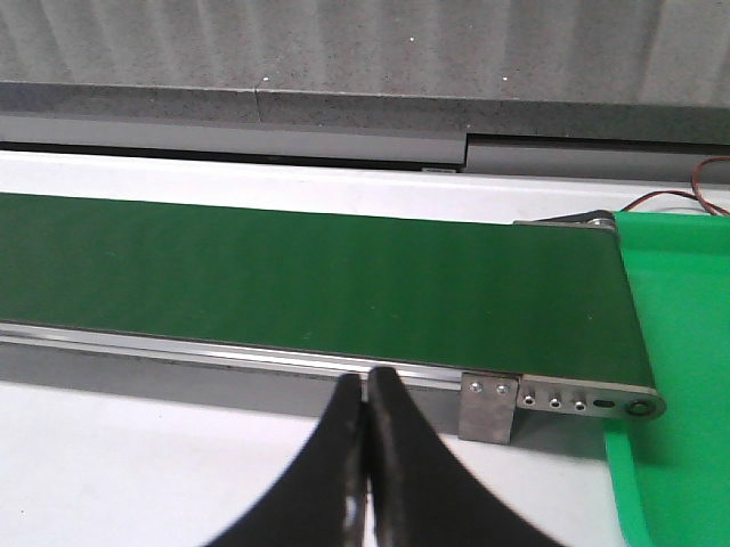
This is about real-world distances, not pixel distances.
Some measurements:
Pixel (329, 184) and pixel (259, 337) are 30 cm apart.
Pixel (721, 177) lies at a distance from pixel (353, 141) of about 40 cm.
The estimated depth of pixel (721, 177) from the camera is 60 cm.
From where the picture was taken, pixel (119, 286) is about 41 cm away.
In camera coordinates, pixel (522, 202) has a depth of 59 cm.
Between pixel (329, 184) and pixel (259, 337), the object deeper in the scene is pixel (329, 184).
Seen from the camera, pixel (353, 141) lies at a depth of 65 cm.
